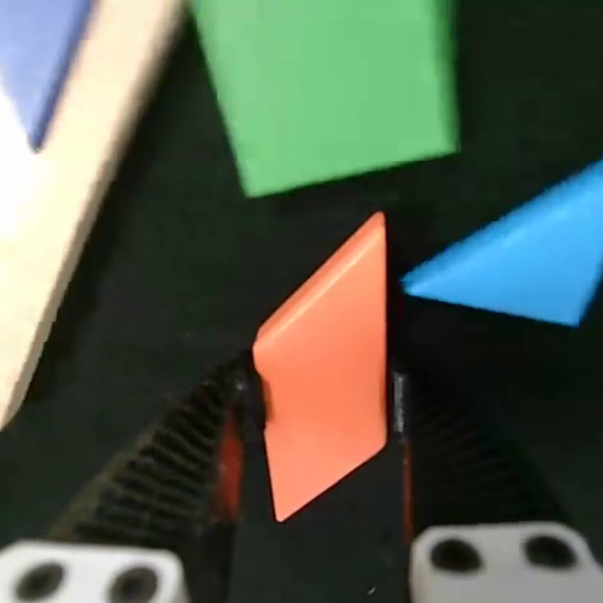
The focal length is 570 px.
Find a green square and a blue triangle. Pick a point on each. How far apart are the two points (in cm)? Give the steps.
Green square: at (336, 88), depth ≈ 8.9 cm
Blue triangle: at (537, 263), depth ≈ 10.3 cm
Difference in the image plane ≈ 4.5 cm
Depth difference = 10.3 - 8.9 = 1.4 cm
Straight-line distance = √(difference in the image plane² + depth difference²) = √(4.5² + 1.4²) = 4.7 cm
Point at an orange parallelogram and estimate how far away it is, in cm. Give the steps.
Position in the image: (319, 351)
Edge pixels: (256, 367), (385, 367)
Size in the image = 385 - 256 = 129 px
Physical size ≈ 2.6 cm
Depth = focal length × physical size / size in the image = 570 × 2.6 / 129 = 11.5 cm
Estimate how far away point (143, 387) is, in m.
0.125
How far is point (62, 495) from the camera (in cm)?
13.9
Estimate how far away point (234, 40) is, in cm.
8.6
